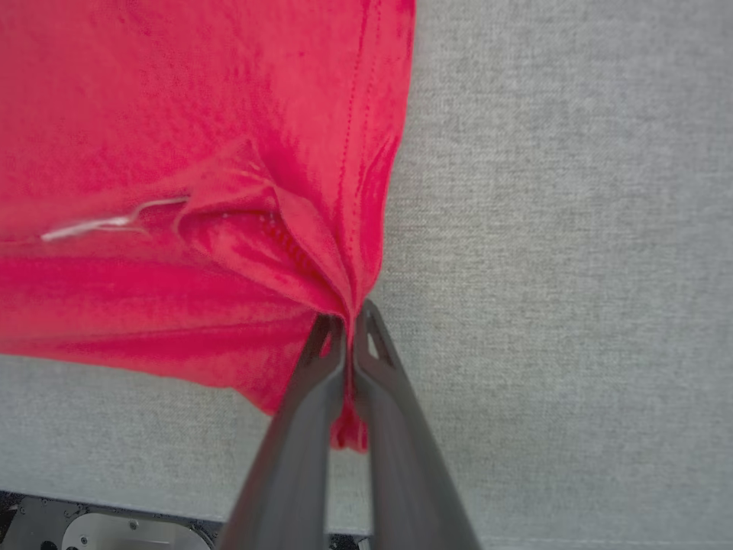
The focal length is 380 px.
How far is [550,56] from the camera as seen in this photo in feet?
0.396

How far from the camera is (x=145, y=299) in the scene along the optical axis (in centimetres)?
12.0

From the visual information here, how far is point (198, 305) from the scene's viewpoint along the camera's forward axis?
0.120 m

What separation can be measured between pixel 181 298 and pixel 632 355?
0.152 m

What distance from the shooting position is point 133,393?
0.440 feet

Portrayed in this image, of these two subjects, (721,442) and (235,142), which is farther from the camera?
(721,442)

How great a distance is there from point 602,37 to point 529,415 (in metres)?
0.125

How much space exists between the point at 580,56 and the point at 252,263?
121 mm

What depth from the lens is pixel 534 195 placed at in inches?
4.91

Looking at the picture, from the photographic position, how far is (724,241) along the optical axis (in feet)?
0.416

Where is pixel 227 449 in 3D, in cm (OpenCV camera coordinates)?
(-5.2, 6.6, 13.6)

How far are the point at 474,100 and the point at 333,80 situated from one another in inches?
1.79

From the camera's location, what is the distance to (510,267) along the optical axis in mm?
127

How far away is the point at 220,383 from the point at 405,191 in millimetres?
91

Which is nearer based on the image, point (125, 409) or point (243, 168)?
point (243, 168)

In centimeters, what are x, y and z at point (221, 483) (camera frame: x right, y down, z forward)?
(-5.6, 8.0, 13.9)

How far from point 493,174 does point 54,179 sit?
0.149m

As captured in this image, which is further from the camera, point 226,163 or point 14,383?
point 14,383

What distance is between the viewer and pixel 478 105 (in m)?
0.122

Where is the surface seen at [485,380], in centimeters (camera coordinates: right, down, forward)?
(4.0, 3.6, 13.1)

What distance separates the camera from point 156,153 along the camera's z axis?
0.117 m
